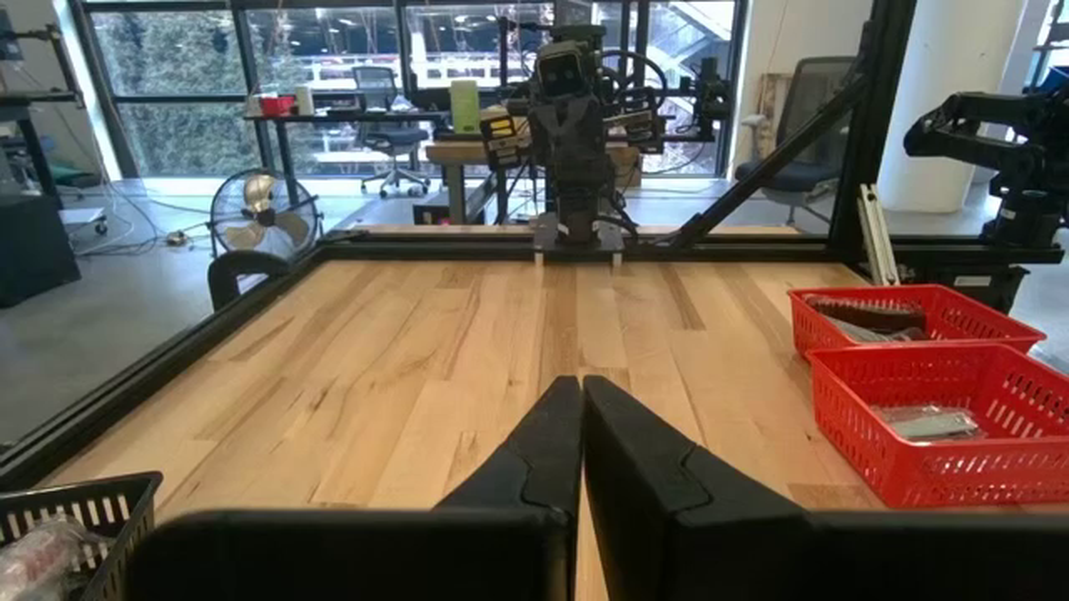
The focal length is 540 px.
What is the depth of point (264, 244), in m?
3.22
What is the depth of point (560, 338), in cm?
54.5
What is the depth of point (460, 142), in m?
2.10
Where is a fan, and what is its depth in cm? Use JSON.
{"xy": [261, 224], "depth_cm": 320.7}
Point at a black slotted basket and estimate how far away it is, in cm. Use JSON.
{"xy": [109, 503], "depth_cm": 28.2}
